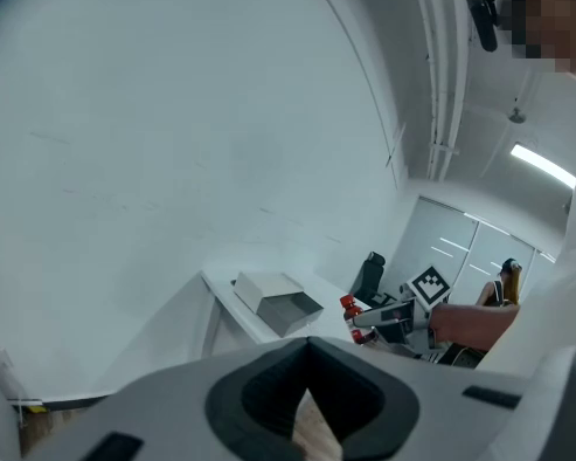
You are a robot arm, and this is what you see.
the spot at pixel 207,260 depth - 64 cm
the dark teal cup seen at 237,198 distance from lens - Not in frame
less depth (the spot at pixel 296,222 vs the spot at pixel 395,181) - The spot at pixel 296,222
